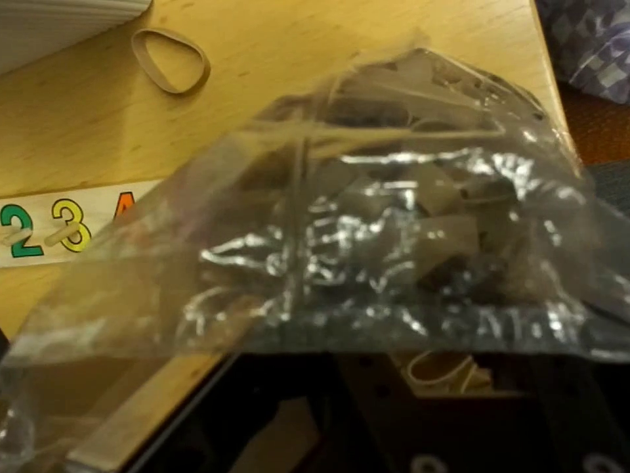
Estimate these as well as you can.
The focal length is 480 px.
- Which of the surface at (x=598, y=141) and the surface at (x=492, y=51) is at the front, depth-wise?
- The surface at (x=492, y=51)
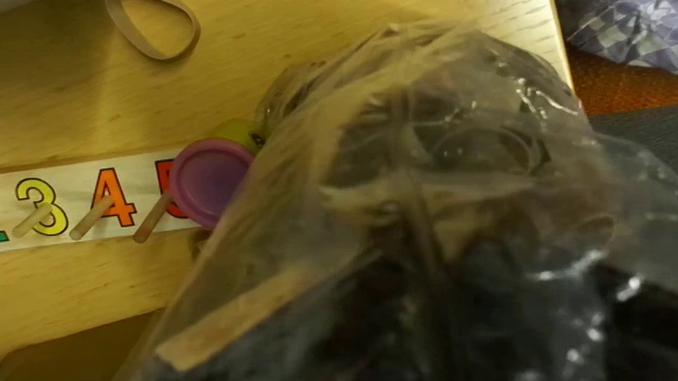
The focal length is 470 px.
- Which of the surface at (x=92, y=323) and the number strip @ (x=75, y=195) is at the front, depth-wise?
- The number strip @ (x=75, y=195)
